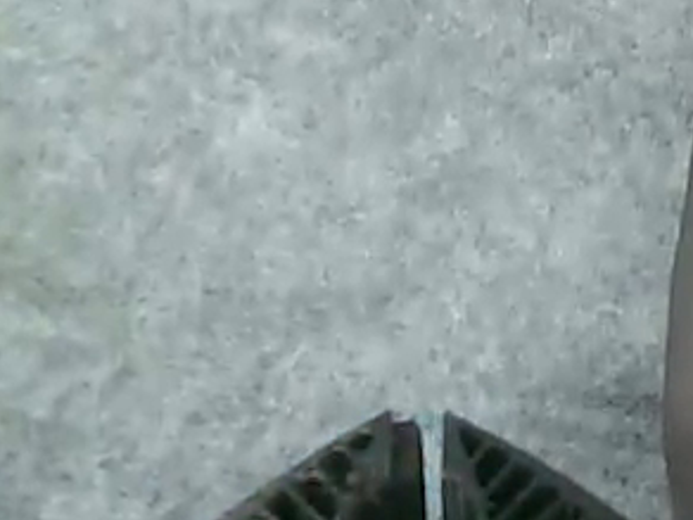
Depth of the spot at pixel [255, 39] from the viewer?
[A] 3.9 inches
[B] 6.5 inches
[B] 6.5 inches
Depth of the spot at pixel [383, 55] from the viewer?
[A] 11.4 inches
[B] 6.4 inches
[B] 6.4 inches
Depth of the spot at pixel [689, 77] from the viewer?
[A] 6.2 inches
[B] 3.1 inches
[A] 6.2 inches
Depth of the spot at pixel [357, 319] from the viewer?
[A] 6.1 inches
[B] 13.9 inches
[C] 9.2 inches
[A] 6.1 inches
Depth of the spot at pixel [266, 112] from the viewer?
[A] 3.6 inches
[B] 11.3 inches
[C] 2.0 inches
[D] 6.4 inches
[D] 6.4 inches
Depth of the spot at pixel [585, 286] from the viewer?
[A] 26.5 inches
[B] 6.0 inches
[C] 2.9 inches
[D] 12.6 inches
[B] 6.0 inches
